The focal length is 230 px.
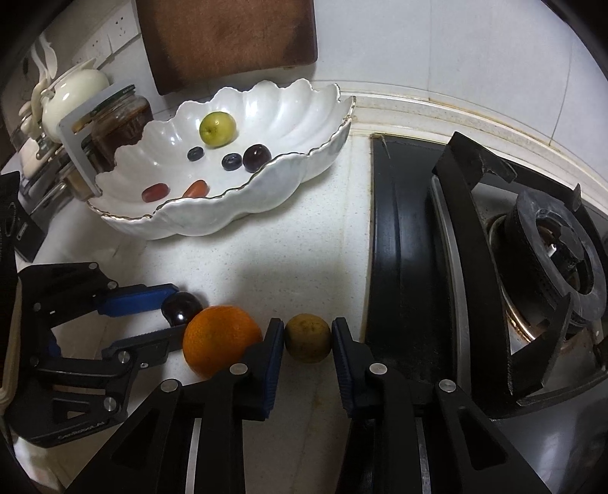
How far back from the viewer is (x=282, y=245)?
173 millimetres

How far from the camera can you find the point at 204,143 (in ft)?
0.89

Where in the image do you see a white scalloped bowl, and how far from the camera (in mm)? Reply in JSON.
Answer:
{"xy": [236, 212], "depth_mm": 144}

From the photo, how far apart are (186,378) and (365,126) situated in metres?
0.34

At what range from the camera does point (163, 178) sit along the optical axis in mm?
239

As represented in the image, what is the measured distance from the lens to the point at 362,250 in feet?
0.54

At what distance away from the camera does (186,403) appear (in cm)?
6.0

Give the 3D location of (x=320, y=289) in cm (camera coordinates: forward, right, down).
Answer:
(14.9, 0.9, 1.8)

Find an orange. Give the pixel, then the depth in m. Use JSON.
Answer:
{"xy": [220, 340], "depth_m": 0.101}

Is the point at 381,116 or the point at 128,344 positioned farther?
the point at 381,116

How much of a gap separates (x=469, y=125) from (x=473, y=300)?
0.30m

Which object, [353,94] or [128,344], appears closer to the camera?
[128,344]

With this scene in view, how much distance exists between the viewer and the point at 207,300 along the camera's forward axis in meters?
0.15

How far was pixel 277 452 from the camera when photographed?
9.4 cm

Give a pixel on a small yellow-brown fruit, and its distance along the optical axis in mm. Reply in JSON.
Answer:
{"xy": [307, 338], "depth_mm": 109}

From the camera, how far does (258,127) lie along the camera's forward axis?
27.7 cm

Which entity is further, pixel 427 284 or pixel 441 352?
pixel 427 284

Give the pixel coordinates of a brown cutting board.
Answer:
(227, 41)

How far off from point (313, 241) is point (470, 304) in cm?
11.4

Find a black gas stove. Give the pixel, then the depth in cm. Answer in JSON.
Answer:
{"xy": [494, 285], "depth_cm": 8.5}

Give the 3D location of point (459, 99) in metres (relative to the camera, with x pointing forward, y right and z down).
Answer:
(0.219, 0.218, -0.231)

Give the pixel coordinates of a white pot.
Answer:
[76, 95]

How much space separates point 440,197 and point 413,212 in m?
0.03
